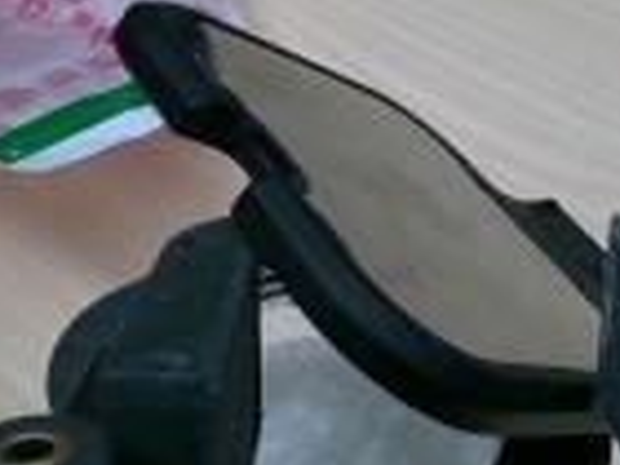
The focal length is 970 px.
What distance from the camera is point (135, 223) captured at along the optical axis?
284 mm

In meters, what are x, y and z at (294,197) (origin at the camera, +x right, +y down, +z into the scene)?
(-0.002, -0.004, 0.106)

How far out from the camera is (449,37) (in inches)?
13.14

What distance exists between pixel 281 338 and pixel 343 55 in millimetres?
183

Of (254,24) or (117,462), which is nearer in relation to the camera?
(117,462)

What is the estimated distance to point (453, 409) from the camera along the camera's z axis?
9.8cm

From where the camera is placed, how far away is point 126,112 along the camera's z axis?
229 millimetres

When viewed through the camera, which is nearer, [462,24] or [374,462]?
[374,462]

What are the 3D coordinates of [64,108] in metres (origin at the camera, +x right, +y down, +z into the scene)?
(-0.059, -0.030, 0.234)

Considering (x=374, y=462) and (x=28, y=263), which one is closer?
(x=374, y=462)

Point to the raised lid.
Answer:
(391,205)

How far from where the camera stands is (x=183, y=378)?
0.07 meters

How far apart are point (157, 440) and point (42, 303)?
205 mm

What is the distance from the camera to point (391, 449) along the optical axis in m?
0.15

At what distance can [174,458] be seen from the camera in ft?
0.24

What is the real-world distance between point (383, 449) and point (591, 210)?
15.4 cm

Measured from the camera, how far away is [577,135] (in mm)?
301
